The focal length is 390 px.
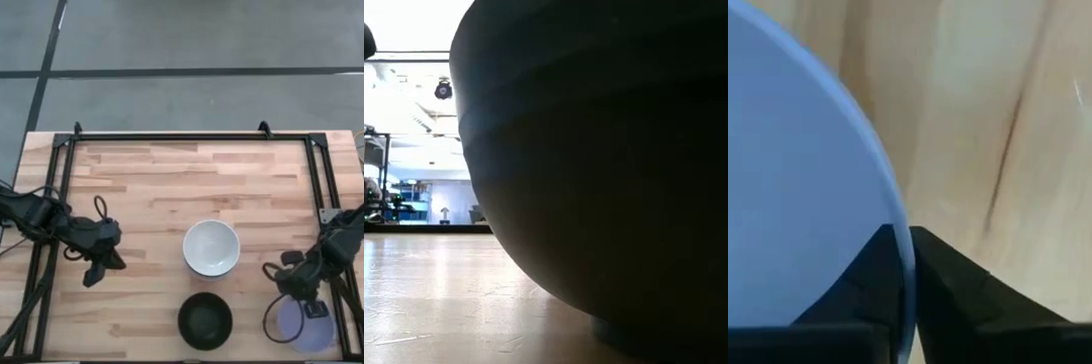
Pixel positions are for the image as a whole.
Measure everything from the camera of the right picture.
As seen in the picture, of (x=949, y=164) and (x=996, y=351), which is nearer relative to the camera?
(x=996, y=351)

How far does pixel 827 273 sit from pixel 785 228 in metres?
0.02

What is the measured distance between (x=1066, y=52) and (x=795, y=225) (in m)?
0.12

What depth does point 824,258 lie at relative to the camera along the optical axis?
0.384ft

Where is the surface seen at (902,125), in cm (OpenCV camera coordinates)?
(-0.4, -2.6, 18.0)

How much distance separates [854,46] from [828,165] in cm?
9.2

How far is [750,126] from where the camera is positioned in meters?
0.11

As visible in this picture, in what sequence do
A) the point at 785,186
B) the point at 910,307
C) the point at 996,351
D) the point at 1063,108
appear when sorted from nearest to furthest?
the point at 996,351 → the point at 910,307 → the point at 785,186 → the point at 1063,108

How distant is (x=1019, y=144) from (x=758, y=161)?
4.23 inches

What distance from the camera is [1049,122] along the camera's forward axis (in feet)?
0.54

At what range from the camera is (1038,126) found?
166mm

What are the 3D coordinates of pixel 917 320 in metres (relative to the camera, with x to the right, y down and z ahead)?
(0.001, 0.033, 0.094)

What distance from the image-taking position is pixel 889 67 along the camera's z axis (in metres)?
0.18

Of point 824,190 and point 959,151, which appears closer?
point 824,190

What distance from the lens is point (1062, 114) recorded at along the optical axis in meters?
0.16

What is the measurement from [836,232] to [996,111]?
0.09m

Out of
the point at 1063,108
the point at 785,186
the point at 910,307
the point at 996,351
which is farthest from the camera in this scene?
the point at 1063,108

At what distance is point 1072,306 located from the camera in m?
0.18

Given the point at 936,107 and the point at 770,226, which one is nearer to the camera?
the point at 770,226

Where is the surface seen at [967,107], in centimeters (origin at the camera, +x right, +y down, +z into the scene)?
(2.4, -3.2, 17.2)

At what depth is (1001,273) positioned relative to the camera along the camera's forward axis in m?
0.18

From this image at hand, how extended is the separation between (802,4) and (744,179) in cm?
10.5

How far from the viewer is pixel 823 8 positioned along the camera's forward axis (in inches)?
7.02
